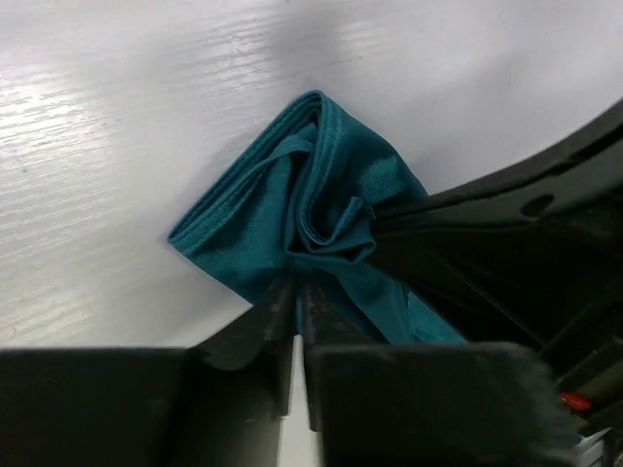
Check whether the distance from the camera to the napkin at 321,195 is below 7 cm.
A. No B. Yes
A
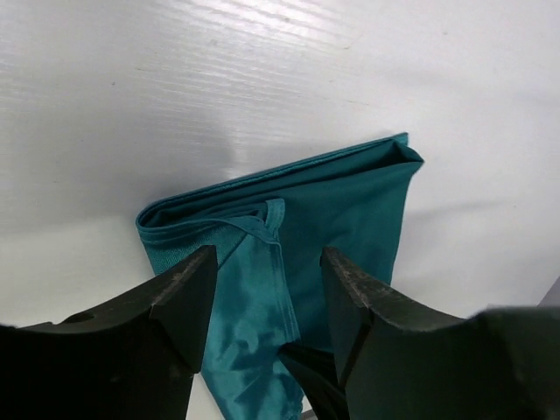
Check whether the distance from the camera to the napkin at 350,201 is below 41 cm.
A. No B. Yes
B
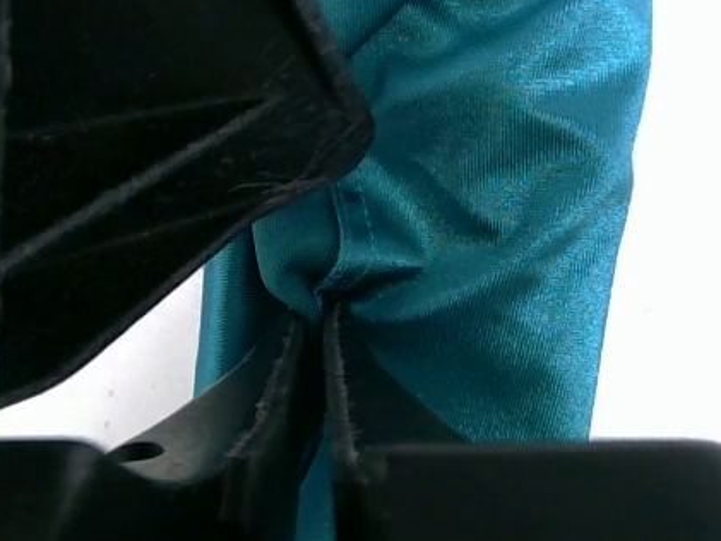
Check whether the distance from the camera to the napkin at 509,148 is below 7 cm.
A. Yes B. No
B
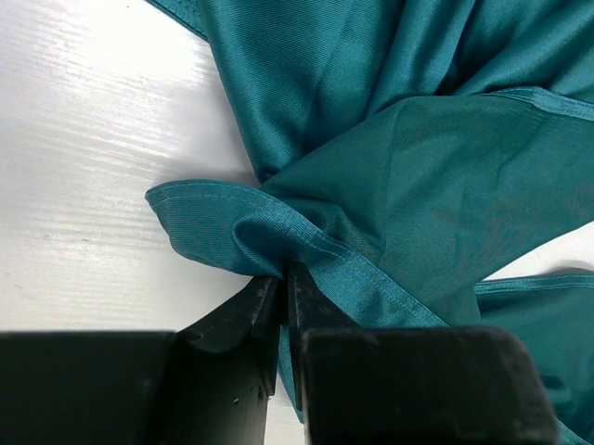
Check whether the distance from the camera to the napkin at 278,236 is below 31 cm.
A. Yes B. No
A
